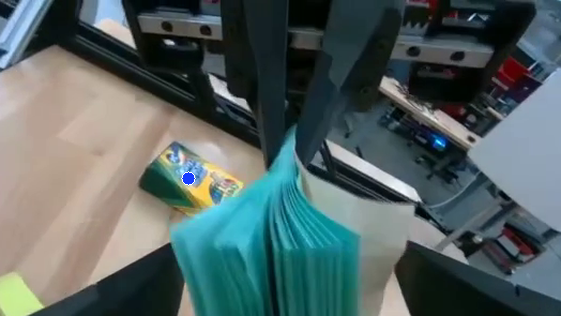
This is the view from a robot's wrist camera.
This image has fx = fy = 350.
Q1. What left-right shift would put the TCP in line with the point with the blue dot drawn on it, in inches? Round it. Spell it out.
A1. left three inches

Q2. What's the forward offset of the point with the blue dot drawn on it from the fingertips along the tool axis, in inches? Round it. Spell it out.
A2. ten inches

